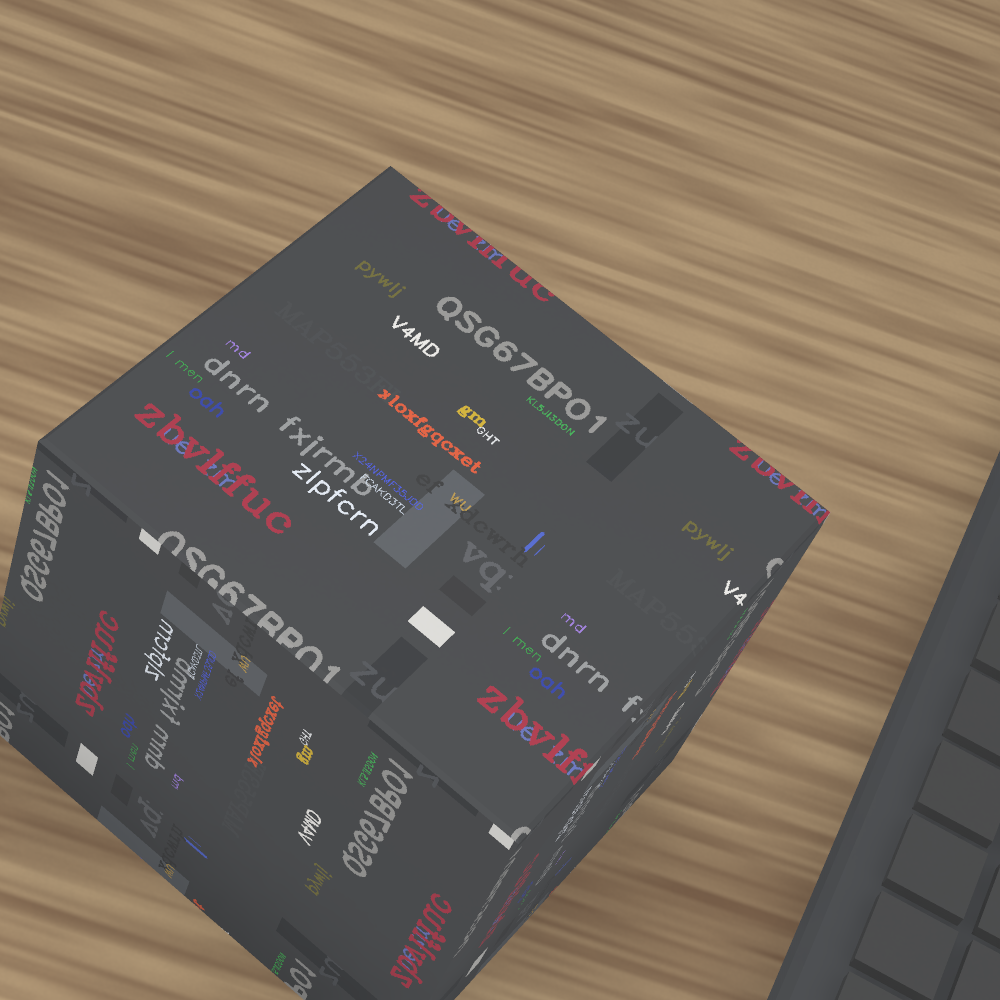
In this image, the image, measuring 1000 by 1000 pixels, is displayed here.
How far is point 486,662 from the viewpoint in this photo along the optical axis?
42.8cm

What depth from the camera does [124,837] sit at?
0.49 meters

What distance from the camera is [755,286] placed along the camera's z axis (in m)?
0.61

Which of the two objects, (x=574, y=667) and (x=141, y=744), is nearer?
(x=574, y=667)

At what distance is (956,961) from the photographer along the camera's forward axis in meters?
0.51

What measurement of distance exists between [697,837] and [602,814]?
0.04 metres

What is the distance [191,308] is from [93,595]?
130mm

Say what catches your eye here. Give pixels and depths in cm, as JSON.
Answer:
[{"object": "box", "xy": [381, 598], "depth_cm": 43.0}]

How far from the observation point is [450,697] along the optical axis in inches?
16.64

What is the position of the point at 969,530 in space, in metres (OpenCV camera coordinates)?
(0.099, 0.006, 0.578)

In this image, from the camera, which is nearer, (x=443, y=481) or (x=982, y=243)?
(x=443, y=481)

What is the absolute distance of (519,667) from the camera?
1.408ft

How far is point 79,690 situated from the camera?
1.539 ft

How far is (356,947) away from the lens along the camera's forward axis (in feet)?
1.51

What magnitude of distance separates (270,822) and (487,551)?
0.195 feet

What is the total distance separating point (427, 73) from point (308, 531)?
21.5 cm

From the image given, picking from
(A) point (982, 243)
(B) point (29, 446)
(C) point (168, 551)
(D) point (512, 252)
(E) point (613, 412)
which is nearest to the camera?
(C) point (168, 551)

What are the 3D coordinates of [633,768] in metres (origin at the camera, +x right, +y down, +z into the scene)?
(0.023, 0.047, 0.479)
